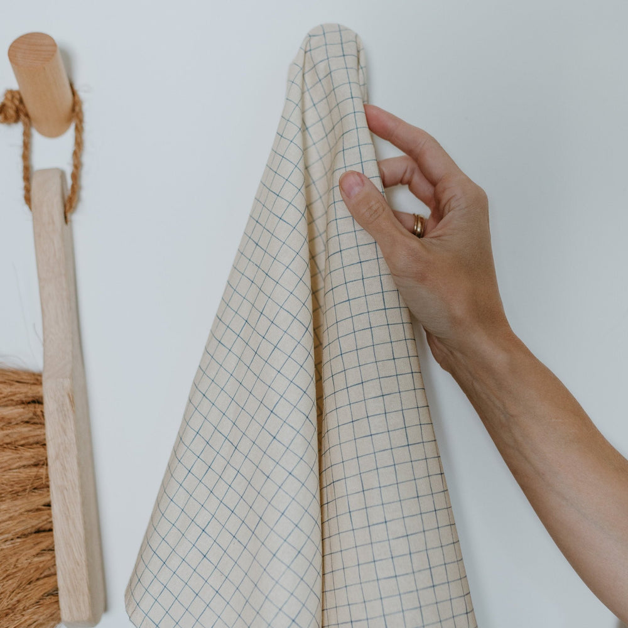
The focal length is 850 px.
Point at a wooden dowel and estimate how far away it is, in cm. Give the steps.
Pixel: (43, 83)
Edge pixels: (27, 34), (58, 135)
Span in pixels = √((58 - 27)² + (135 - 34)²) = 106 px
Actual span ≈ 6.3 cm
Depth = focal length × actual span / span in pixels = 850 × 6.3 / 106 = 50.5 cm
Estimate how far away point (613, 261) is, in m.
0.54
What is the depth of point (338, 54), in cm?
50.6
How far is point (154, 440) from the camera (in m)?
0.55
